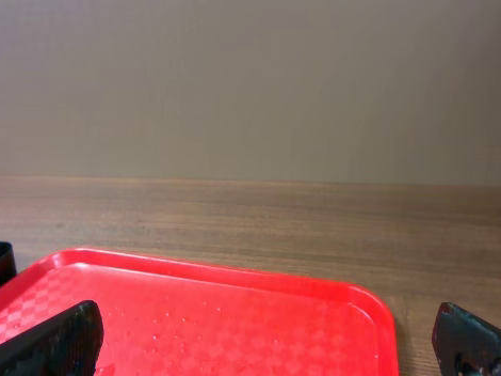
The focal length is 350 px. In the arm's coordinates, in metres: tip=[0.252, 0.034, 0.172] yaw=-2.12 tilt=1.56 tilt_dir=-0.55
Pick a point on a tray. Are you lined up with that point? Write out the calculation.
Tray: pixel (208, 324)
Where the gripper would land if it went straight down: below the picture
Error right in the picture ≈ -0.066 m
Error up in the picture ≈ 0.174 m
Picture right, in the arm's axes = (cos(yaw), sin(yaw)) = (cos(-2.12), sin(-2.12)) = (-0.522, -0.853)
Picture up, in the arm's axes = (-sin(yaw), cos(yaw)) = (0.853, -0.522)
Move = error right * picture right + error up * picture up = -0.066 * (-0.522, -0.853) + 0.174 * (0.853, -0.522) = (0.183, -0.035) m
Target = tip + move = (0.252, 0.034) + (0.183, -0.035) = (0.435, -0.001) m
Length of the move = sqrt(0.183^2 + (-0.035)^2) = 0.186 m
Lined up (within 0.02 m)? 0.186 >= 0.02, so no
